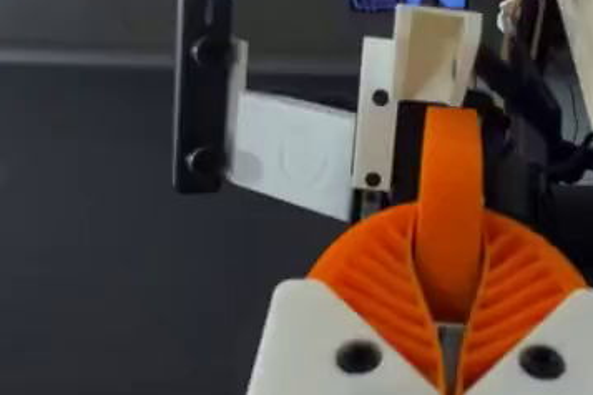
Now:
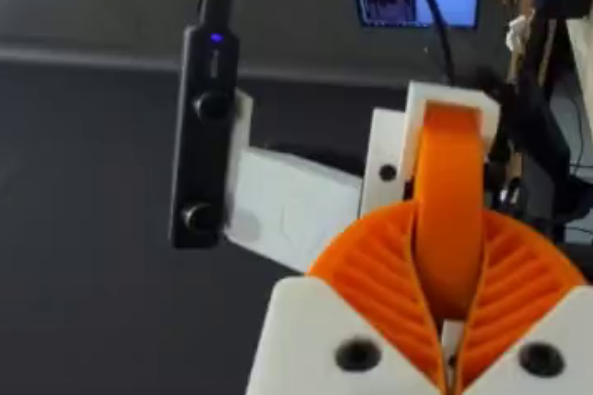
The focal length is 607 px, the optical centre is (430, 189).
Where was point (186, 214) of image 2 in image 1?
[189, 159]
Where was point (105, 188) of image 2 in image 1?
[102, 186]
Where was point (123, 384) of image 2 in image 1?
[128, 378]
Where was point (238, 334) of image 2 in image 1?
[240, 325]
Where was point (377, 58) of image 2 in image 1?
hidden
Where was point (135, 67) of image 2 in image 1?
[126, 65]
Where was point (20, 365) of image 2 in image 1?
[25, 363]
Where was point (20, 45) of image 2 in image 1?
[10, 47]
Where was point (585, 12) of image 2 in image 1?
out of view
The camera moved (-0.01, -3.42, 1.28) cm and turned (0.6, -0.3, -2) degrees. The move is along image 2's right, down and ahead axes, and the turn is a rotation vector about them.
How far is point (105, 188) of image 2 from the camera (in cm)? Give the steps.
Match in image 1: (102, 186)
Lens distortion: small
Without the rotation = (102, 186) rotated by (-0.6, 0.3, 2) degrees = (106, 181)
Parallax in y = 181 - 188 = -7 px, too small to triangulate
Estimated depth ≈ 295.6 cm
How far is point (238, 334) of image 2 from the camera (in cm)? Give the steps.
Match in image 1: (240, 325)
Lens distortion: small
Without the rotation = (240, 325) rotated by (-0.6, 0.3, 2) degrees = (238, 325)
Parallax in y = 325 - 334 = -9 px, too small to triangulate
Estimated depth ≈ 241.7 cm
